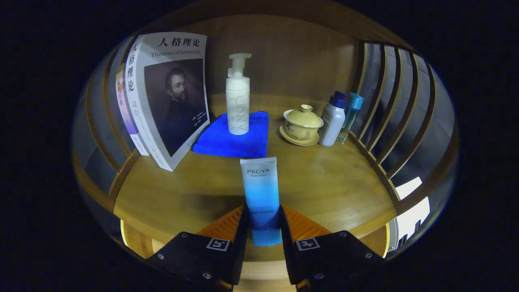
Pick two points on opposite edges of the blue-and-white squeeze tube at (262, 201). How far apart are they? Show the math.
Physical size: about 3.2 cm
Edge pixels: (246, 203), (279, 200)
Size in pixels = sqrt((279 - 246)^2 + (203 - 200)^2) = 33 px
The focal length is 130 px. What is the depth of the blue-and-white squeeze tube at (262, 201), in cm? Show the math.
Distance = focal length * physical size / size in pixels = 130 * 3.2 / 33 = 12.6 cm
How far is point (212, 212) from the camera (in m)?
0.146
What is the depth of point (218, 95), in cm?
28.7
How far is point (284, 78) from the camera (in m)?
0.268
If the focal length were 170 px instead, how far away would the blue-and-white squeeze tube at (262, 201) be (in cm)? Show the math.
Distance = focal length * physical size / size in pixels = 170 * 3.2 / 33 = 16.5 cm
